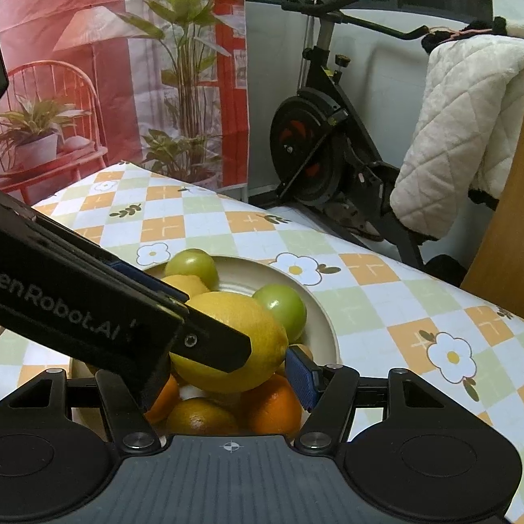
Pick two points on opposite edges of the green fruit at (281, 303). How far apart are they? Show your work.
True size ≈ 4.3 cm
Edges: (267, 285), (303, 330)
Size in the image = √((303 − 267)² + (330 − 285)²) = 58 px
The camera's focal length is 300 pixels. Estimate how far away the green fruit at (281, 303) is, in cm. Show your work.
Distance from the camera = focal length × true size / size in the image = 300 × 4.3 / 58 = 22.2 cm
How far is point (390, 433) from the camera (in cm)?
5.2
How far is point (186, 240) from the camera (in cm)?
35.3
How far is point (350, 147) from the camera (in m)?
0.69
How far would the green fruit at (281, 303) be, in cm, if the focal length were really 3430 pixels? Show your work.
Distance from the camera = focal length × true size / size in the image = 3430 × 4.3 / 58 = 254.3 cm
